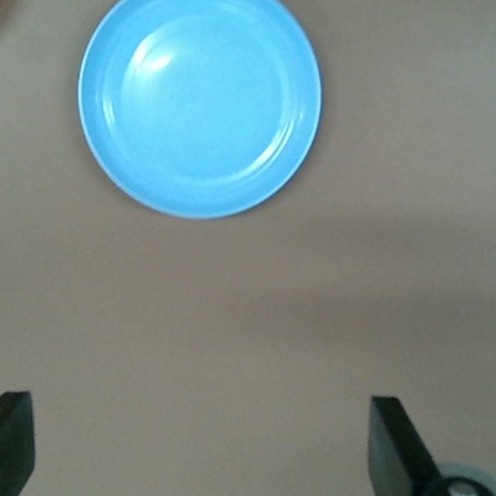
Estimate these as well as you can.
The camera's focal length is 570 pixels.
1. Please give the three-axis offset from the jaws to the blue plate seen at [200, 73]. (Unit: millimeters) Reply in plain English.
Shift 23 mm to the left, 130 mm up and 337 mm forward.
